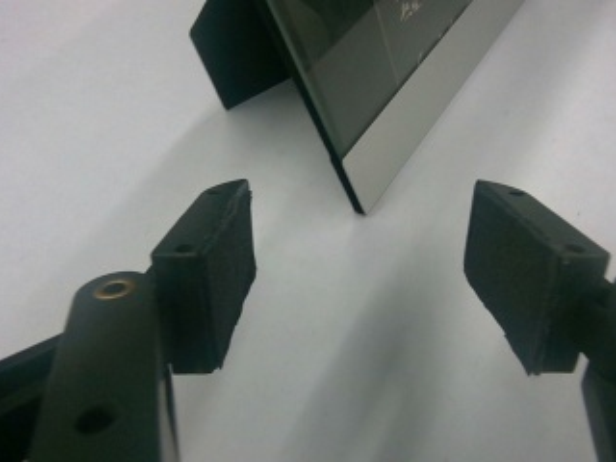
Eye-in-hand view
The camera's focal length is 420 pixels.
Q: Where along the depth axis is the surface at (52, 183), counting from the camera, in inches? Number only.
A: 8.0
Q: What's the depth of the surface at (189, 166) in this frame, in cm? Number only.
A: 19.0
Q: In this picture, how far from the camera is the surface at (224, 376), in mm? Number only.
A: 137
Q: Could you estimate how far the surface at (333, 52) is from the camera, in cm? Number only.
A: 11.9
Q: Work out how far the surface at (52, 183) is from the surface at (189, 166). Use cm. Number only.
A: 6.8
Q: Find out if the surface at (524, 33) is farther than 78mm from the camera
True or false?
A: true
